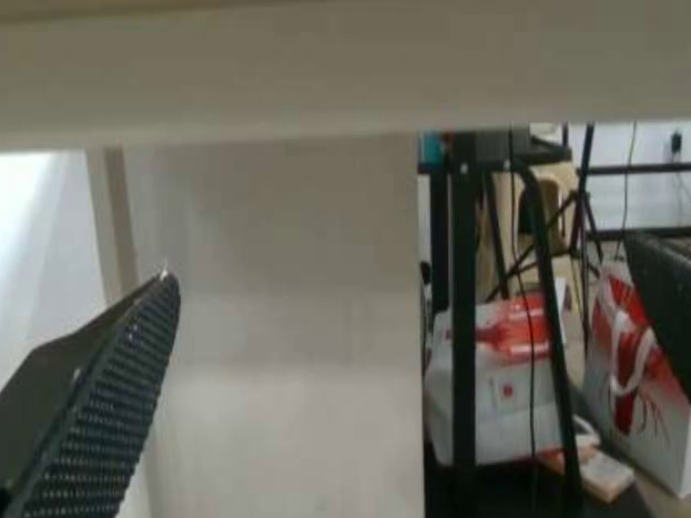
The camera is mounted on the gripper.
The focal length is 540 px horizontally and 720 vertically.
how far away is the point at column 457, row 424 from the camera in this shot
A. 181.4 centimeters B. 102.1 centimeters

B

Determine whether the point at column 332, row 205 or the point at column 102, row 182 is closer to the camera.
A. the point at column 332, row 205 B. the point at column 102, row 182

B

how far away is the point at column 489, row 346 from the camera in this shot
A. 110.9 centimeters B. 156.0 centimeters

A

